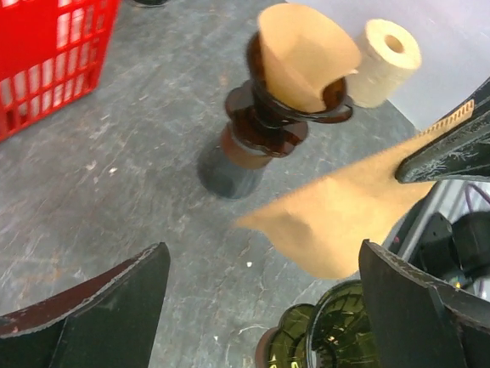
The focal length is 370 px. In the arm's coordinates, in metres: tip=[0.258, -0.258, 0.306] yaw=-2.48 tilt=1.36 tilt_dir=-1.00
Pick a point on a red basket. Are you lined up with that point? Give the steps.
Red basket: at (3, 57)
Spot straight below the gripper: (165, 336)
Error right in the picture ≈ -0.175 m
Error up in the picture ≈ 0.194 m
Picture right, in the arm's axes = (cos(yaw), sin(yaw)) = (cos(-2.48), sin(-2.48)) = (-0.789, -0.614)
Picture up, in the arm's axes = (-sin(yaw), cos(yaw)) = (0.614, -0.789)
Move = error right × picture right + error up × picture up = -0.175 × (-0.789, -0.614) + 0.194 × (0.614, -0.789) = (0.257, -0.046) m
Goal = tip + move = (0.258, -0.258) + (0.257, -0.046) = (0.515, -0.304) m
Distance to move = √(0.257² + (-0.046)²) = 0.261 m
Lined up (within 0.02 m)? 0.261 ≥ 0.02, so no
